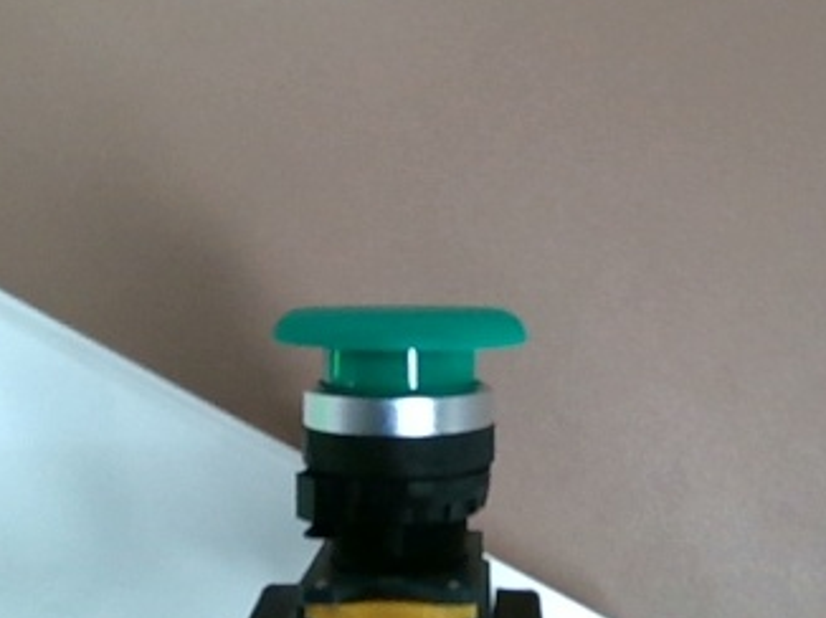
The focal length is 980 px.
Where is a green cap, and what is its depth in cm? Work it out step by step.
Location: (381, 350)
Edges: (400, 307), (400, 393)
Size in the image = 393 - 307 = 86 px
Actual size: about 1.2 cm
Distance from the camera = focal length * actual size / size in the image = 980 * 1.2 / 86 = 13.7 cm
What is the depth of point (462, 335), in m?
0.140
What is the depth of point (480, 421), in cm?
14.4
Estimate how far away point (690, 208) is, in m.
0.348
